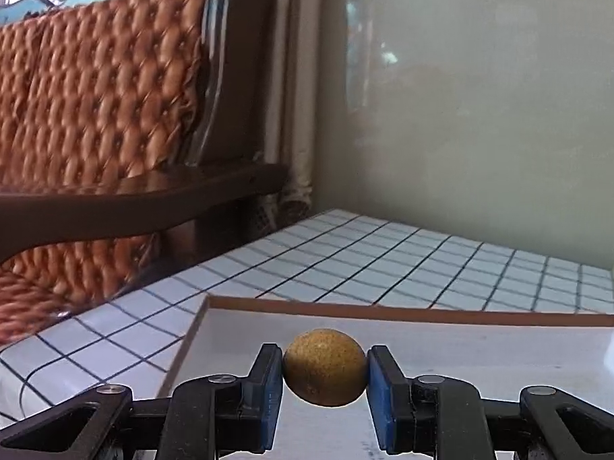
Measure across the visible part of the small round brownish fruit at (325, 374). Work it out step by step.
Real span ≈ 2.2 cm
Opposite edges: (325, 328), (325, 407)
Apparent span = 407 − 328 = 79 px
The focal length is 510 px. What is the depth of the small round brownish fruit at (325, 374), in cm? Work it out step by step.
Distance from the camera = focal length × real span ÷ apparent span = 510 × 2.2 ÷ 79 = 14.2 cm
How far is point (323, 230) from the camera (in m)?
0.689
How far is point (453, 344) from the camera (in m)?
0.363
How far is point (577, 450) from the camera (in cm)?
6.9
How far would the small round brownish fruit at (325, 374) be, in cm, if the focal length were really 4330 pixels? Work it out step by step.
Distance from the camera = focal length × real span ÷ apparent span = 4330 × 2.2 ÷ 79 = 120.6 cm
